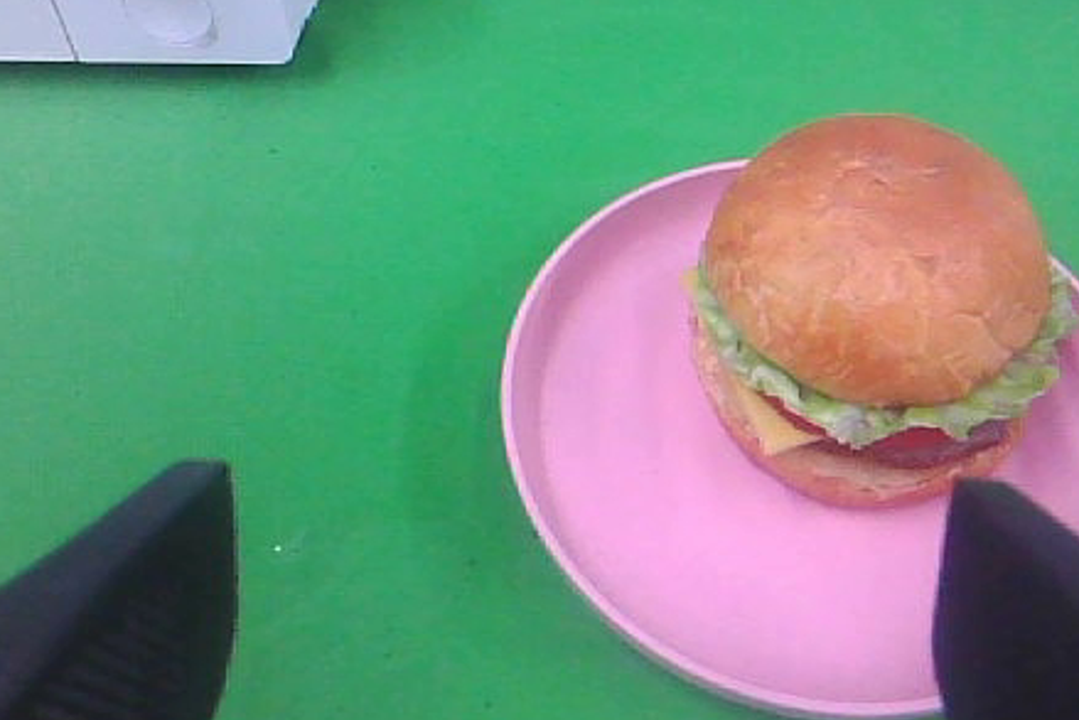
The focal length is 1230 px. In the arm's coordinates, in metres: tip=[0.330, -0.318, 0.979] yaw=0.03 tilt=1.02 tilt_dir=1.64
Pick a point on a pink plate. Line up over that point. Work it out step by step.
Pink plate: pixel (623, 426)
Going straight down, the gripper lands: below the image
Gap right in the image ≈ -0.001 m
Gap up in the image ≈ 0.146 m
Image right, in the arm's axes = (cos(yaw), sin(yaw)) = (cos(0.03), sin(0.03)) = (1.000, 0.030)
Image up, in the arm's axes = (-sin(yaw), cos(yaw)) = (-0.030, 1.000)
Move = gap right × image right + gap up × image up = -0.001 × (1.000, 0.030) + 0.146 × (-0.030, 1.000) = (-0.005, 0.146) m
Target = tip + move = (0.330, -0.318) + (-0.005, 0.146) = (0.325, -0.172) m
Length of the move = √((-0.005)² + 0.146²) = 0.146 m
Lined up before moving (within 0.02 m)? 0.146 ≥ 0.02, so no
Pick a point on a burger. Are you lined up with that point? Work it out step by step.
Burger: pixel (876, 305)
Going straight down, the gripper lands: below the image
Gap right in the image ≈ 0.067 m
Gap up in the image ≈ 0.133 m
Image right, in the arm's axes = (cos(yaw), sin(yaw)) = (cos(0.03), sin(0.03)) = (1.000, 0.030)
Image up, in the arm's axes = (-sin(yaw), cos(yaw)) = (-0.030, 1.000)
Move = gap right × image right + gap up × image up = 0.067 × (1.000, 0.030) + 0.133 × (-0.030, 1.000) = (0.063, 0.135) m
Target = tip + move = (0.330, -0.318) + (0.063, 0.135) = (0.393, -0.183) m
Length of the move = √(0.063² + 0.135²) = 0.149 m
Lined up (within 0.02 m)? 0.149 ≥ 0.02, so no
